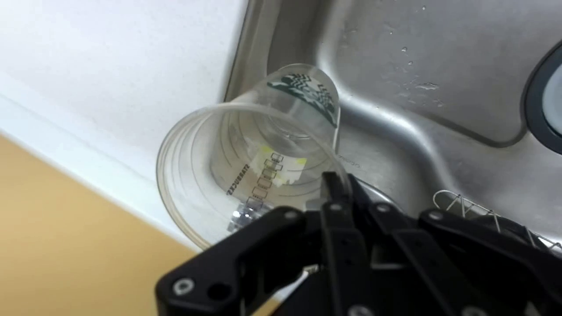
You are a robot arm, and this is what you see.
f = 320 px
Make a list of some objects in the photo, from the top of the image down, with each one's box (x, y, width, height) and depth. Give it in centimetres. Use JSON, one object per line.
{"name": "stainless steel sink", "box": [226, 0, 336, 241], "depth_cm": 46.6}
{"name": "metal wire rack", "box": [432, 190, 130, 62], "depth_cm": 47.6}

